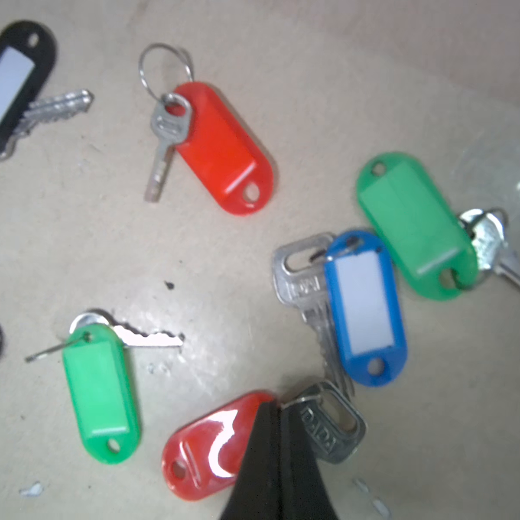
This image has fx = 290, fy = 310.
Measured left/right from the fingertips, the green-tagged key @ (x=402, y=203) sits 4.0 centimeters to the right.
Compared with the fingertips, the red-tagged key @ (x=220, y=152) sits off to the side by 2.0 centimeters to the left.
Pointing the TCP at the green-tagged key @ (x=402, y=203) means moving it in the image up.
In the plane normal to the approach direction, the tool must move to align with the silver key @ (x=171, y=127) by 3.7 centimeters to the left and 8.0 centimeters up.
The green-tagged key @ (x=402, y=203) lies ahead of the gripper tips, along the gripper axis, by 3.0 centimeters.
